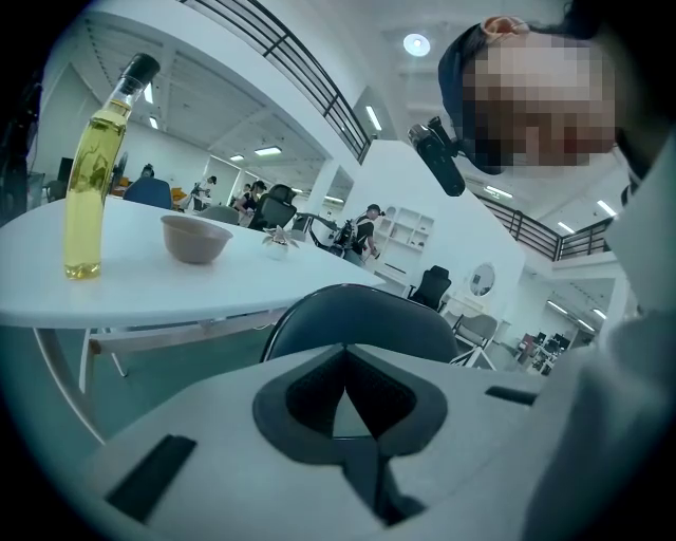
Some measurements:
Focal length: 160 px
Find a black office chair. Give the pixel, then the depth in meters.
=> (434, 285), 2.4 m
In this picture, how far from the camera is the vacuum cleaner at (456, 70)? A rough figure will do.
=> I can't see the vacuum cleaner here.
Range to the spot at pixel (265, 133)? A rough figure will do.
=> The spot at pixel (265, 133) sits about 2.7 m away.
